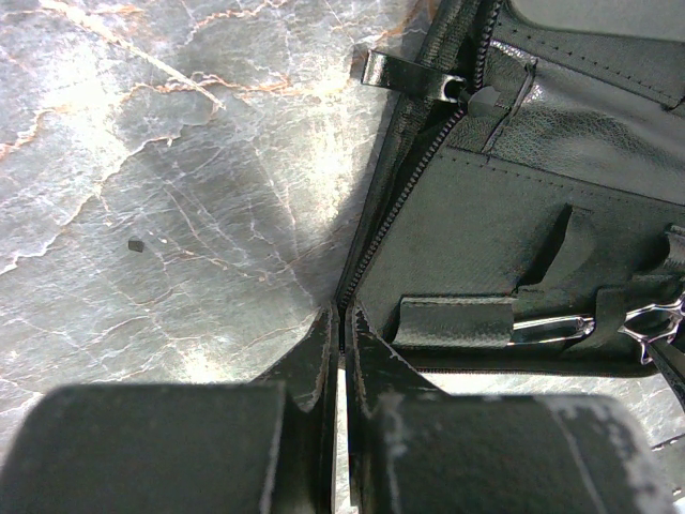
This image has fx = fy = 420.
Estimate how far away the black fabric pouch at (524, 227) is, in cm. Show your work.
Physical span ≈ 13.2 cm
Opposite edges: (491, 370), (570, 33)
Span in pixels = √((570 − 491)² + (370 − 33)²) = 346 px
Depth = focal length × physical span ÷ span in pixels = 420 × 13.2 ÷ 346 = 16.0 cm
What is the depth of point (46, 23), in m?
0.09
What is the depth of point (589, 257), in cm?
17.7
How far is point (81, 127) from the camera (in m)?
0.10
